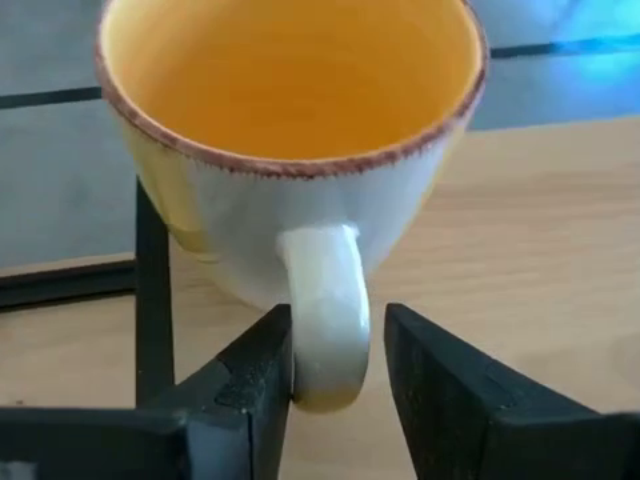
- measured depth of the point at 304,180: 8cm.
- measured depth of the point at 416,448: 9cm.
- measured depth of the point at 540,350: 18cm.
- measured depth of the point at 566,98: 148cm.
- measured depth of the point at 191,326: 18cm.
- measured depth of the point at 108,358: 30cm.
